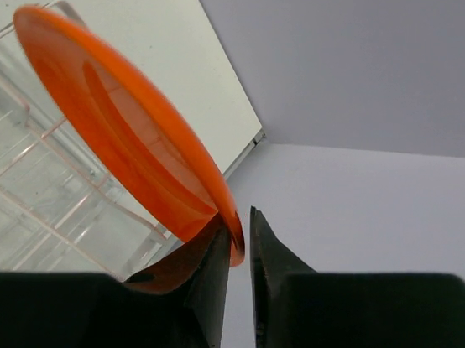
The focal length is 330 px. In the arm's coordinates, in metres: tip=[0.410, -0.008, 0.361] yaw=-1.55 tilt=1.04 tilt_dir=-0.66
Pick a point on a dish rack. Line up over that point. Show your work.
Dish rack: pixel (54, 212)
Spot straight below the gripper: (154, 194)
Offset right in the picture ~ 0.020 m, after correcting for the viewing angle (in raw pixels, the point is left of the landing spot)
Offset up in the picture ~ -0.067 m
Picture right, in the arm's axes = (cos(yaw), sin(yaw)) = (cos(-1.55), sin(-1.55)) = (0.021, -1.000)
Picture up, in the arm's axes = (-sin(yaw), cos(yaw)) = (1.000, 0.021)
Move = offset right * picture right + offset up * picture up = 0.020 * (0.021, -1.000) + (-0.067) * (1.000, 0.021) = (-0.067, -0.021) m
New position = tip + move = (0.410, -0.008) + (-0.067, -0.021) = (0.343, -0.029) m
Distance to move = sqrt((-0.067)**2 + (-0.021)**2) = 0.070 m
Lined up before moving (within 0.02 m)? 0.070 >= 0.02, so no
